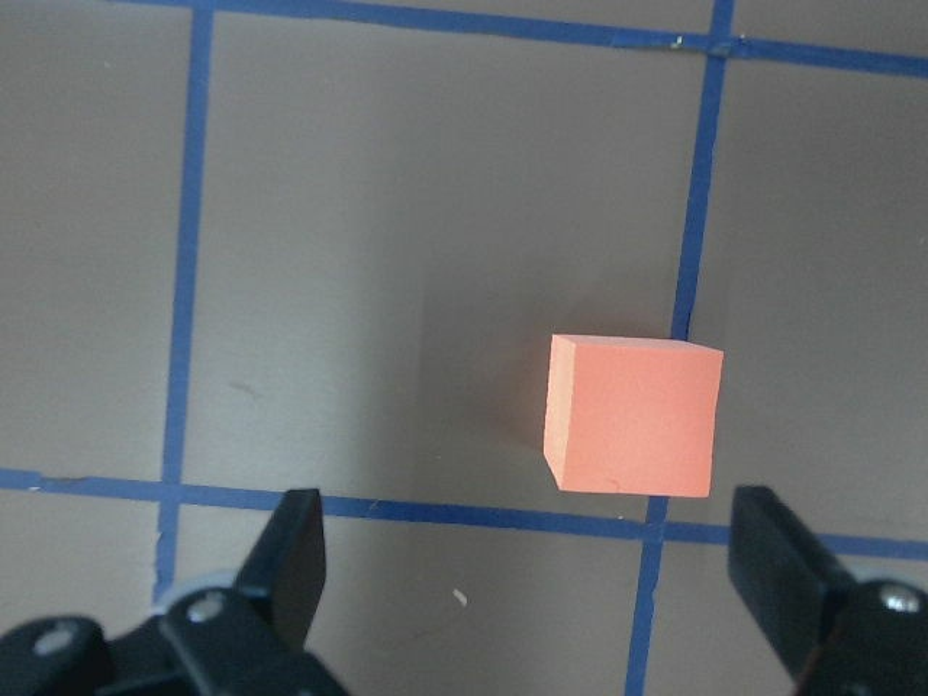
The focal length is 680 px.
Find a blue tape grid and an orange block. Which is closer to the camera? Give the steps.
Blue tape grid: pixel (719, 47), depth ≈ 32.1 cm
Orange block: pixel (630, 419), depth ≈ 27.7 cm
Comparison: 27.7 < 32.1
Closer to the camera: orange block
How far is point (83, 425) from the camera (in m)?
0.335
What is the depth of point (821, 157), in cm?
32.7
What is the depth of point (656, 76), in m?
0.323
